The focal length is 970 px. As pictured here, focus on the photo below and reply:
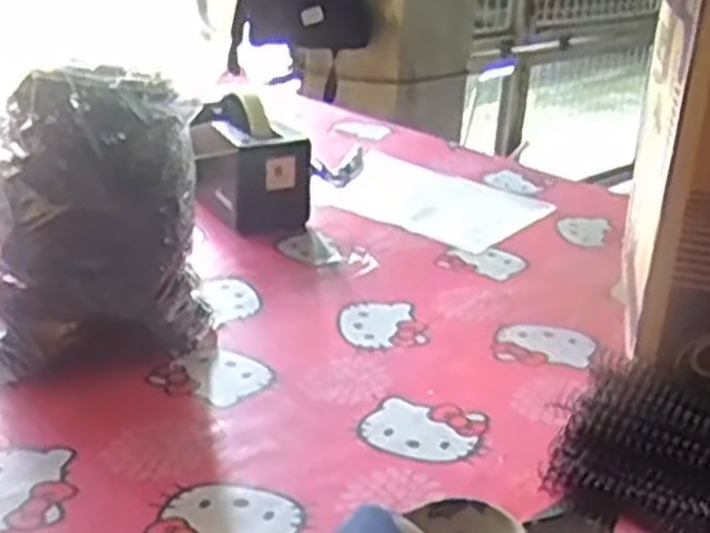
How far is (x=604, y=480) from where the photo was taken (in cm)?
58.3

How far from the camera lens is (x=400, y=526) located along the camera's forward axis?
464 millimetres

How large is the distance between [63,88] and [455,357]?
0.341 m

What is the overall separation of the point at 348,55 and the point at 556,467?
75.52 inches

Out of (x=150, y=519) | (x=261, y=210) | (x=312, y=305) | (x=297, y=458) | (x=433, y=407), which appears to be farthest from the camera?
(x=261, y=210)

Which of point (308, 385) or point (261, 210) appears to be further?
point (261, 210)

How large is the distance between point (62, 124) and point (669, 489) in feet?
1.438

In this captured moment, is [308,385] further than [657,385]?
Yes

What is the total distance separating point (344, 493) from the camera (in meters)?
0.590

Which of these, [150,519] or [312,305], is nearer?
[150,519]

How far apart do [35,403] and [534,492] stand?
1.096ft

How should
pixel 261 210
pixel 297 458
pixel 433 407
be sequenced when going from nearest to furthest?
pixel 297 458 < pixel 433 407 < pixel 261 210

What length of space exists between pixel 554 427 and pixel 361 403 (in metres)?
0.134

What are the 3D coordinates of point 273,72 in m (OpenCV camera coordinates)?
(-0.204, -0.489, 2.463)

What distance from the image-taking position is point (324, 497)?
58.4 cm

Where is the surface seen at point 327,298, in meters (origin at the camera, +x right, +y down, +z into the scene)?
(-0.024, 0.028, 0.856)

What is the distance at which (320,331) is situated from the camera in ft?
2.614

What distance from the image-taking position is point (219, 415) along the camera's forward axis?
659 millimetres

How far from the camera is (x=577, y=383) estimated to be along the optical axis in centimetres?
70.3

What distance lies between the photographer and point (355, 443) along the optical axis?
63.8 cm

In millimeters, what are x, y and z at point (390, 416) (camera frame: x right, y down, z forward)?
(25, 103, 667)

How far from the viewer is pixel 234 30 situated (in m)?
2.305

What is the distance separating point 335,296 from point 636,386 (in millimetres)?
312
